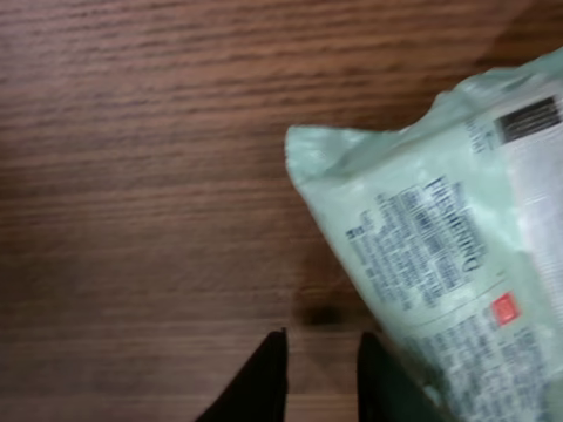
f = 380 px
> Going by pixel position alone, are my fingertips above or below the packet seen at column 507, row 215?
below
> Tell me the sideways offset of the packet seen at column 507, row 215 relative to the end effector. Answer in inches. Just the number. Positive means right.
+1.4
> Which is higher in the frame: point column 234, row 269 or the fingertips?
point column 234, row 269
